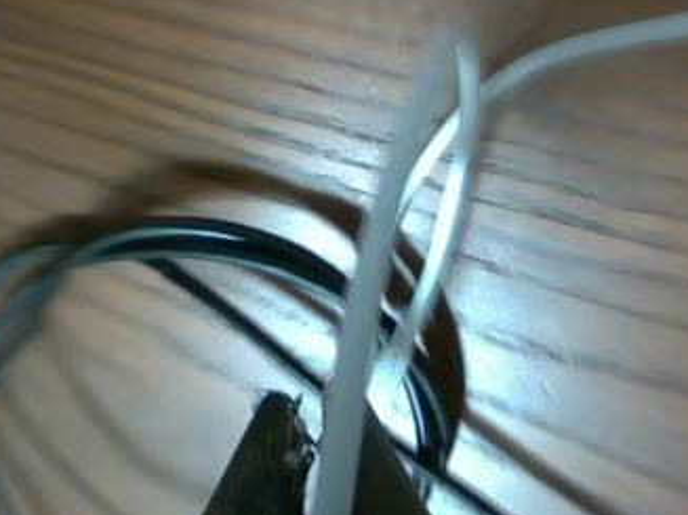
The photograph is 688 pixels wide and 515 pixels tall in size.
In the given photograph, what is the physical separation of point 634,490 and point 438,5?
119 millimetres

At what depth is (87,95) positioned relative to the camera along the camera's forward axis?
16.1 centimetres

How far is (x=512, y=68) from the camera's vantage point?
0.421 ft

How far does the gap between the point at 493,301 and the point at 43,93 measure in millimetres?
120

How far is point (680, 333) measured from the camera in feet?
0.469

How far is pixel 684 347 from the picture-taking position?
0.144 m

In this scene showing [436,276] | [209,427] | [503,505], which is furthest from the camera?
[209,427]

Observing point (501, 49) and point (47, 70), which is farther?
point (47, 70)

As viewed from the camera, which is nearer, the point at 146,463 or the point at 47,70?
the point at 47,70

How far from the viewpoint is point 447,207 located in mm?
145

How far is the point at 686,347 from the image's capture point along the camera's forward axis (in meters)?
0.144

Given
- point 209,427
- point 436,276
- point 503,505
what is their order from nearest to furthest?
point 436,276 < point 503,505 < point 209,427

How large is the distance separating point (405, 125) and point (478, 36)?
0.075ft

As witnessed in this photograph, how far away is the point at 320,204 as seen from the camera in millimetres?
155

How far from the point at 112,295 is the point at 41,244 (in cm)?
2.5

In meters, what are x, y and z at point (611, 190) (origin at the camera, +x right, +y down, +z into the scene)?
(0.051, -0.013, 0.134)

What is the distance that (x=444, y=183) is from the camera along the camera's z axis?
143 mm

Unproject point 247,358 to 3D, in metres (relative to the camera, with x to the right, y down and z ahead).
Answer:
(-0.026, 0.027, 0.184)

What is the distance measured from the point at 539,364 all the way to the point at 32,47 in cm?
14.1

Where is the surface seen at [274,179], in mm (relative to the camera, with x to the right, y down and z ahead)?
(-16, -18, 156)

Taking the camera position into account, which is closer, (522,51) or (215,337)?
(522,51)

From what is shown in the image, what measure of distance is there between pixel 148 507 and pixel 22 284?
8.6 cm

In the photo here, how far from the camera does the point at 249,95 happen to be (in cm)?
14.7
